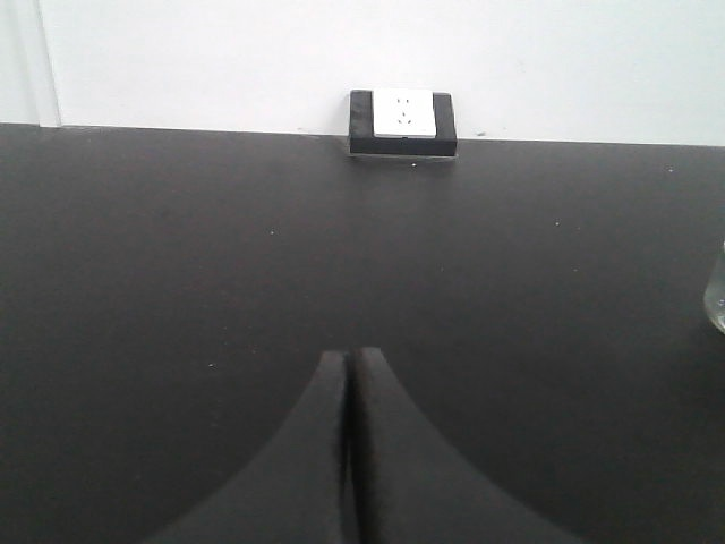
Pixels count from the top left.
Prompt: For this image, determine the depth of the glassware. No need to be exact. Say it as you would aloud. Answer "NOT_FOUND" if you can't see it.
Response: Four hundred thirty-seven millimetres.

